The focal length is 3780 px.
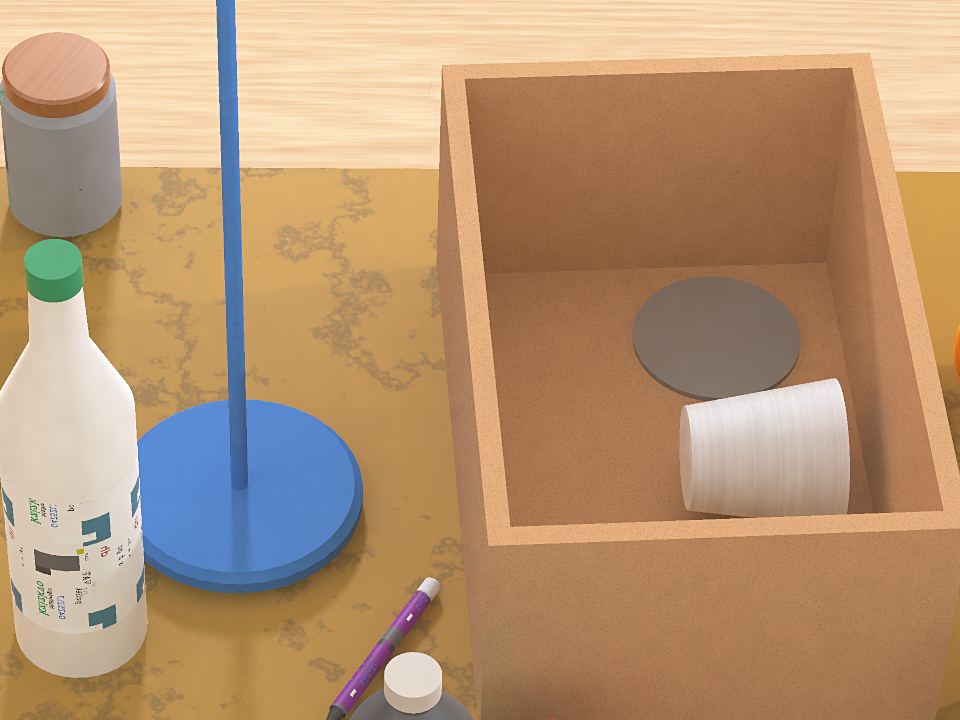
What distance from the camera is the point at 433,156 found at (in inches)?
131.49

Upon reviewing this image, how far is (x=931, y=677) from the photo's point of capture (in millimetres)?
2123

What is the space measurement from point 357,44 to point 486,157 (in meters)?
1.143

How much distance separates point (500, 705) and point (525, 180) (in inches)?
14.69

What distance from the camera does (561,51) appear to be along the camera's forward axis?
11.284ft

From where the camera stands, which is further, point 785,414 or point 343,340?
point 343,340

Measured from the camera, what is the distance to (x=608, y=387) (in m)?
2.322

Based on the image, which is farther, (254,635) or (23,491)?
(254,635)

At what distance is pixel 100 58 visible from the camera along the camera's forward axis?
92.24 inches

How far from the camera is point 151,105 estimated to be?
3.375 meters

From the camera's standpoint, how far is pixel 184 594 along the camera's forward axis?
2.204 meters

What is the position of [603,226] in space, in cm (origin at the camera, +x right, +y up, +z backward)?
(7.7, 8.3, -236.4)

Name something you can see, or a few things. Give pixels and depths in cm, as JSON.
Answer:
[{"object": "jar", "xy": [60, 134], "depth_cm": 233.0}, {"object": "coaster", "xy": [716, 338], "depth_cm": 234.8}]

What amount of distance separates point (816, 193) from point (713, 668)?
0.382 meters

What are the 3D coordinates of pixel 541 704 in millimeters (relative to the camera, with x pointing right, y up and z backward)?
(34, -193, -2116)

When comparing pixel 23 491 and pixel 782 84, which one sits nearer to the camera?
pixel 23 491

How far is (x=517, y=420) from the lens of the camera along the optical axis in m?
2.301

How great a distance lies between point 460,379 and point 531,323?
0.557 ft
